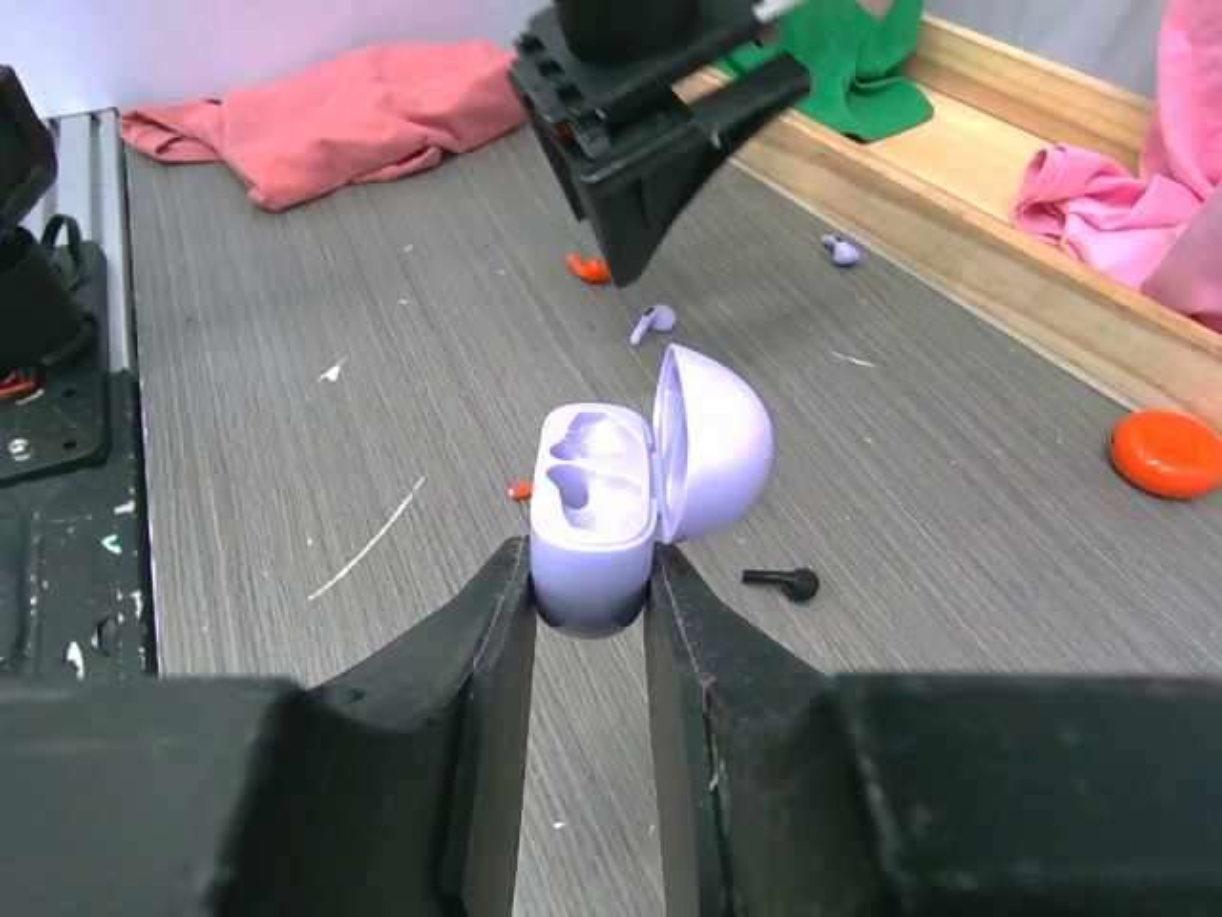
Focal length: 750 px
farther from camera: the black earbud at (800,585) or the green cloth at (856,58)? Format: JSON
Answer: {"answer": "green cloth"}
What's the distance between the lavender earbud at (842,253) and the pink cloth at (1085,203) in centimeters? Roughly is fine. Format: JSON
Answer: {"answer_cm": 16}
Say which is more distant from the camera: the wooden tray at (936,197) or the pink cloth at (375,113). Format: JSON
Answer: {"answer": "pink cloth"}
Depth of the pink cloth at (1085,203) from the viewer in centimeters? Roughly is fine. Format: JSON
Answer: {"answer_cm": 48}
